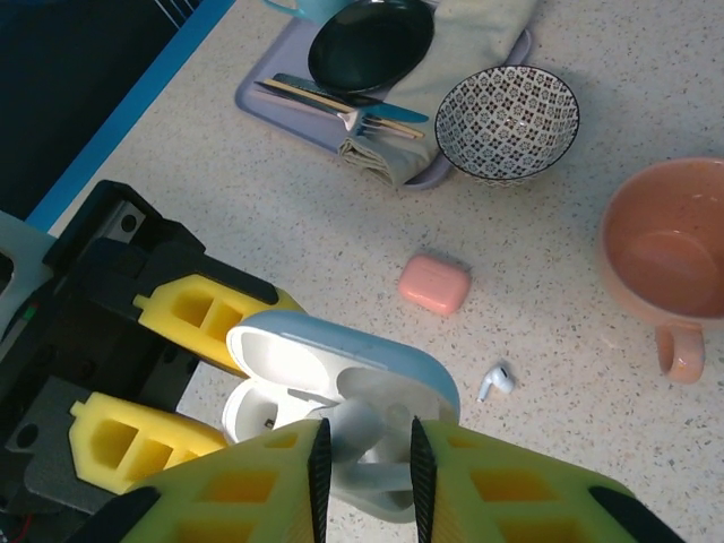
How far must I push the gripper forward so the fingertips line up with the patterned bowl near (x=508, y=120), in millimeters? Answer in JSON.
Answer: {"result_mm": 375}
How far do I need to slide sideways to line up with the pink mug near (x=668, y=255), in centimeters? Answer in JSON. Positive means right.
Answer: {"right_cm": 24.0}
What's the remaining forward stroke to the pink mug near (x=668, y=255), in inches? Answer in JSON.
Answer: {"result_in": 10.0}
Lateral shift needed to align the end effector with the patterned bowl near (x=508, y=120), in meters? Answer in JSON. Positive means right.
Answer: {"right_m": 0.135}
